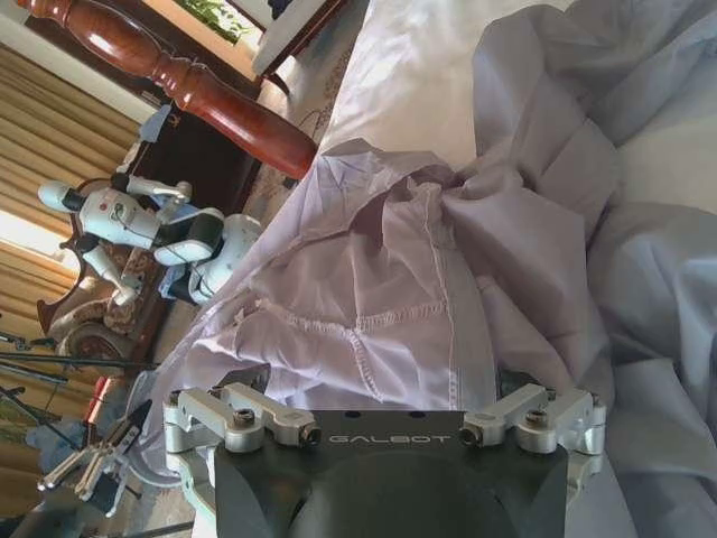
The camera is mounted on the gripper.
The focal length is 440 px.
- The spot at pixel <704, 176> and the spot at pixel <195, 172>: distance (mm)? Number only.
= 3470
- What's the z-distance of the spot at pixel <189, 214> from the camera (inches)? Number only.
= 96.6
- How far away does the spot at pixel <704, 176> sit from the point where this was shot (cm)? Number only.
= 24.4
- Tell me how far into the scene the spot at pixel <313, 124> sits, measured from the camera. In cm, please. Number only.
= 293.7
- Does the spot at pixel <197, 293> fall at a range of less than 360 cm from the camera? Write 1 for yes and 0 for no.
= 1
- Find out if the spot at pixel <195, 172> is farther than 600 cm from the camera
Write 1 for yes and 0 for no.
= 0
